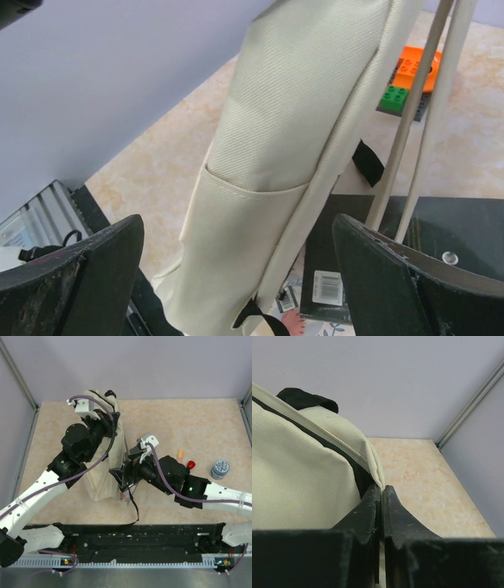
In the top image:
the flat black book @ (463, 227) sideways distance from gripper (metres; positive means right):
0.241
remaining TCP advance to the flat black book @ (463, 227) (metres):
0.097
